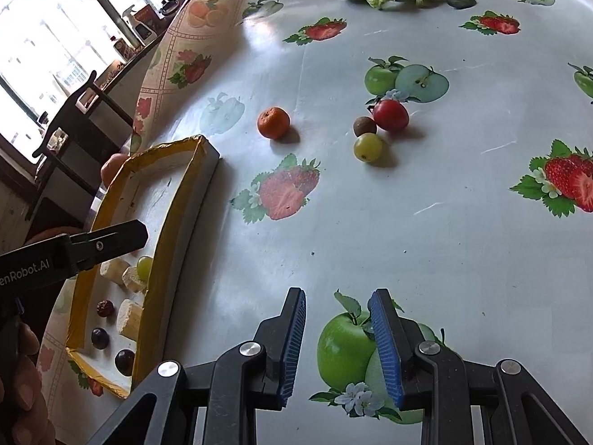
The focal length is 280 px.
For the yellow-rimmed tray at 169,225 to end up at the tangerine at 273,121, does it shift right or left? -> Right.
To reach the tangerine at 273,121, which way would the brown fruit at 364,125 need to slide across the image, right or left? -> Left.
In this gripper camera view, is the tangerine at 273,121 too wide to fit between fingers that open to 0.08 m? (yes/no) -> No.
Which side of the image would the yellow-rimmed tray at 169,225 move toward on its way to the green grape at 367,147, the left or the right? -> Right.
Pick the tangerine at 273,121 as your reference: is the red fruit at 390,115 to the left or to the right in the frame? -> Right.
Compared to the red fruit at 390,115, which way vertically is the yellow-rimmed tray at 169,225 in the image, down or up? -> Down.
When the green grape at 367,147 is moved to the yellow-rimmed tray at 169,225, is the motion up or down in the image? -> Down.
